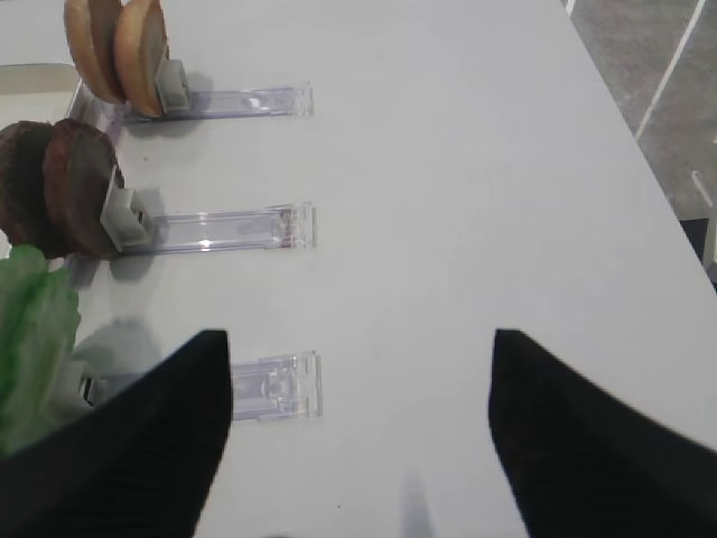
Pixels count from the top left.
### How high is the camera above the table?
Around 0.321 metres.

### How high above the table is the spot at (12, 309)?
Around 0.097 metres.

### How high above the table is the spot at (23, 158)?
Around 0.085 metres.

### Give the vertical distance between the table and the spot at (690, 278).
Around 0.000 metres.

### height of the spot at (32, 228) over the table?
Around 0.058 metres.

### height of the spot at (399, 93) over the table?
Around 0.000 metres.

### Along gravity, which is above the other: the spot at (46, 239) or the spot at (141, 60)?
The spot at (141, 60).

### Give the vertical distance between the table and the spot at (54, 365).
Around 0.057 metres.

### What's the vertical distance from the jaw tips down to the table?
Around 0.207 metres.

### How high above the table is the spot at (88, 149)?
Around 0.077 metres.

